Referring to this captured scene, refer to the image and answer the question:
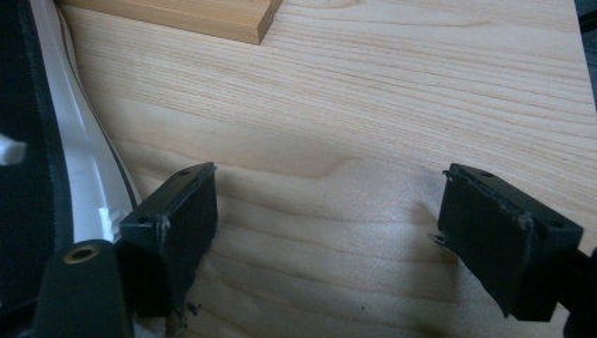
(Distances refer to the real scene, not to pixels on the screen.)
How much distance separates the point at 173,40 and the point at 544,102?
0.170 meters

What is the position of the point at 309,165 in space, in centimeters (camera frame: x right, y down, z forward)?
(0.4, -0.1, 11.5)

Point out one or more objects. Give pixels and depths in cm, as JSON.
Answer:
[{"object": "white sole", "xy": [78, 176], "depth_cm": 8.7}]

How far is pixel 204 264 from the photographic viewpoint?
0.098 metres

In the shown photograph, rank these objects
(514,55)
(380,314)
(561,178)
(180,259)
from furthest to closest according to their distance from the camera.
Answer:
(514,55), (561,178), (380,314), (180,259)

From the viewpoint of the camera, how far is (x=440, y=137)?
0.398 feet

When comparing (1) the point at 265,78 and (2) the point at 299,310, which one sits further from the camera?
(1) the point at 265,78

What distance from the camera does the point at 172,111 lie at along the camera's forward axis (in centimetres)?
12.8

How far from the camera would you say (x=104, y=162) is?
90 millimetres

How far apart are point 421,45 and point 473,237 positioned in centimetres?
10.5

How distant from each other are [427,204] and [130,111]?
4.86 inches

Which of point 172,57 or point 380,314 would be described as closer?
point 380,314

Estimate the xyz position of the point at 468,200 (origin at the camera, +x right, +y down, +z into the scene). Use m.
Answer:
(0.043, 0.008, 0.078)

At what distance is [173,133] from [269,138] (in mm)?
39

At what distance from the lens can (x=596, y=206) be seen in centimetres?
10.7

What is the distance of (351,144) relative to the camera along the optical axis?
4.71 inches

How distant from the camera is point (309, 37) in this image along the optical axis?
0.149 meters

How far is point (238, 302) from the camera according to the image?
0.302 ft
